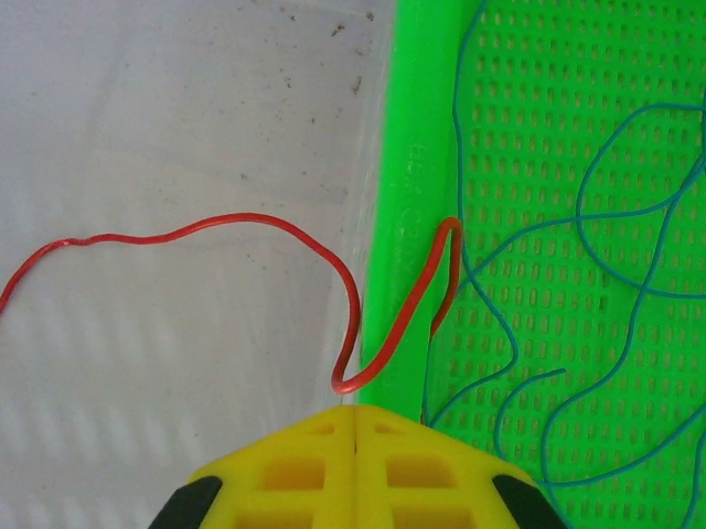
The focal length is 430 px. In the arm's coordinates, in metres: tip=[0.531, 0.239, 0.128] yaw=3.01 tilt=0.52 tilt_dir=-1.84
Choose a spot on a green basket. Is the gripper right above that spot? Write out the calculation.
Green basket: at (555, 74)
Where the gripper would land: (335, 358)
Error right in the image ≈ 0.102 m
Error up in the image ≈ 0.129 m
Image right, in the arm's axes = (cos(yaw), sin(yaw)) = (cos(3.01), sin(3.01)) = (-0.991, 0.131)
Image up, in the arm's axes = (-sin(yaw), cos(yaw)) = (-0.131, -0.991)
Move = error right * image right + error up * image up = 0.102 * (-0.991, 0.131) + 0.129 * (-0.131, -0.991) = (-0.118, -0.114) m
Target = tip + move = (0.531, 0.239) + (-0.118, -0.114) = (0.413, 0.125) m
Length of the move = sqrt((-0.118)^2 + (-0.114)^2) = 0.164 m
Lined up (within 0.02 m)? 0.164 >= 0.02, so no
